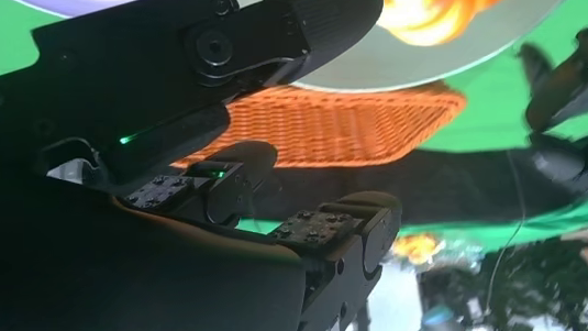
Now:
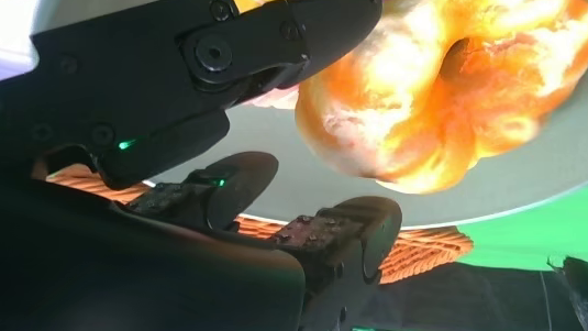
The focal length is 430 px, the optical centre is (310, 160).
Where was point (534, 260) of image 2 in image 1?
[506, 137]
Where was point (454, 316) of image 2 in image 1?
[442, 206]
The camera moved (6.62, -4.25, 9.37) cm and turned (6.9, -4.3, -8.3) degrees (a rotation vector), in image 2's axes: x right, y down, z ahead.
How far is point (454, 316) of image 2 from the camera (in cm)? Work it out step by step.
Same point in image 1: (442, 206)
Lens distortion: small
Without the rotation = (442, 206) rotated by (-6.9, 4.3, 8.3) degrees = (469, 283)
Disparity in y = 283 - 316 = -33 px
Pixels from centre = 283 - 160 = 123 px
Depth = (focal length * move down - pixels from centre * move ahead) / disparity = (430 * (-4.25) - 123 * 9.37) / (-33) = (-1827.5 - 1152.51) / (-33) = -2980.01 / (-33) = 90.3 cm
